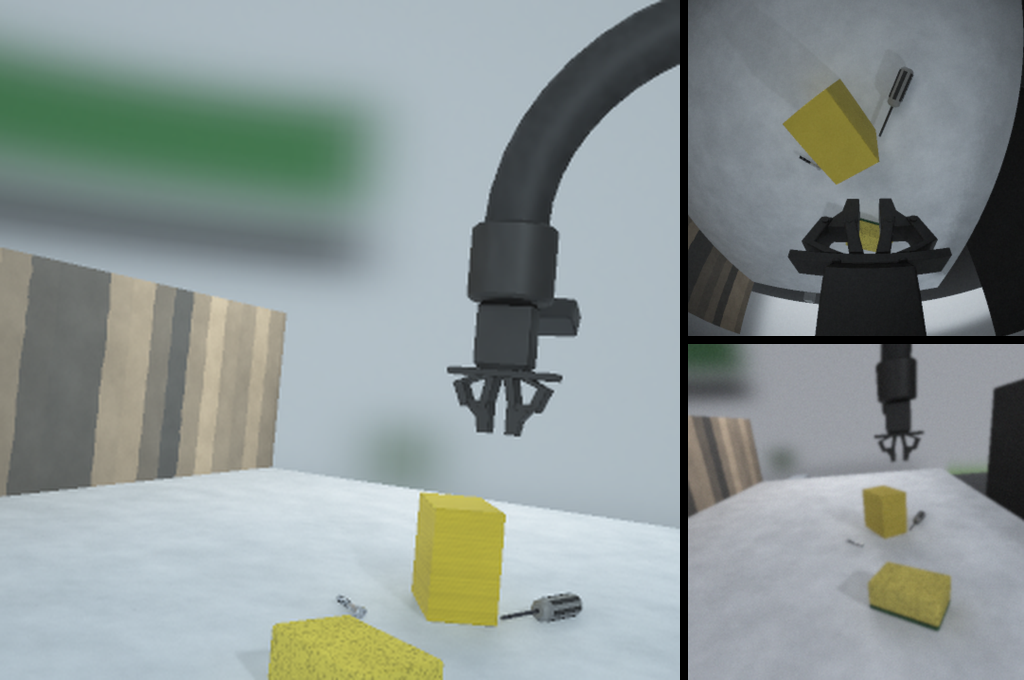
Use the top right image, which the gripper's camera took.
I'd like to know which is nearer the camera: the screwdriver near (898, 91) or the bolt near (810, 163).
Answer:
The screwdriver.
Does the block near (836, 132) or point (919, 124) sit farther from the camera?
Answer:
Point (919, 124) is farther.
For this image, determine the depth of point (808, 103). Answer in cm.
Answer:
15.1 cm from the camera.
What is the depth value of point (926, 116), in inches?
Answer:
It's roughly 9.4 in from the lens.
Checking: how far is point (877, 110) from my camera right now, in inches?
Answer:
About 9.4 in from the camera.
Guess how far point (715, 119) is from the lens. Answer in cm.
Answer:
Its depth is about 25.2 cm.
